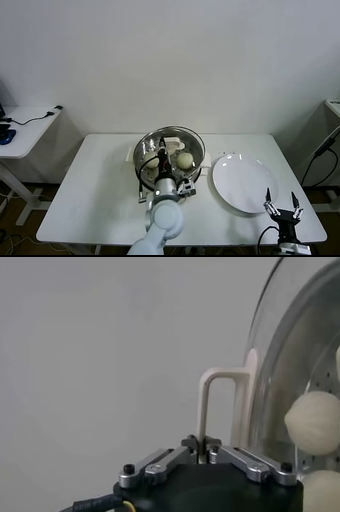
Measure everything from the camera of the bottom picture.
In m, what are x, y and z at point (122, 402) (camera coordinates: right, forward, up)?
(-0.106, 0.554, -0.041)

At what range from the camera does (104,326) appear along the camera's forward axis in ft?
1.725

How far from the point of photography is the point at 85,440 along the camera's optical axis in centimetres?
58.5

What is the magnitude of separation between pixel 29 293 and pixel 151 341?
11.08 inches

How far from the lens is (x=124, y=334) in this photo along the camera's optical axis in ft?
1.714

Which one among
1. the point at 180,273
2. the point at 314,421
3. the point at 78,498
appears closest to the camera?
the point at 314,421

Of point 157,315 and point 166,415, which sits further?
point 166,415

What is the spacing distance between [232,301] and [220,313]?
0.033m

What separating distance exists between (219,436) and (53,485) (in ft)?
1.434

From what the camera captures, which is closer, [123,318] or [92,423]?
[123,318]

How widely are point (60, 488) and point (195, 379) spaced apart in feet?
1.451

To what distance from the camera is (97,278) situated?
0.508 meters

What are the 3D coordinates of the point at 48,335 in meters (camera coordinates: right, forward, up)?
(-0.268, 0.545, 0.109)

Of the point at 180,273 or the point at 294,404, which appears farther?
the point at 180,273

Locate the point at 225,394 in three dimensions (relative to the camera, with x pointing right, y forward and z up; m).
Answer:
(0.125, 0.523, -0.021)

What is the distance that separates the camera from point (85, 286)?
51.4 centimetres

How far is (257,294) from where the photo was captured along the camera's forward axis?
1.566 feet

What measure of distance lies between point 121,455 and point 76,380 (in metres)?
0.206

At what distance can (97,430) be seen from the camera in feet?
1.888

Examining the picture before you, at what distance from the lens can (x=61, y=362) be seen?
554mm

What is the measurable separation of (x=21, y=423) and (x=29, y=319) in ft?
0.809

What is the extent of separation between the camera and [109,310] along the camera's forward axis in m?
0.518

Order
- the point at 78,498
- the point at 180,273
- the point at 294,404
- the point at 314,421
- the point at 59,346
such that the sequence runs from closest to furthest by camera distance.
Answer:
the point at 314,421, the point at 294,404, the point at 180,273, the point at 59,346, the point at 78,498
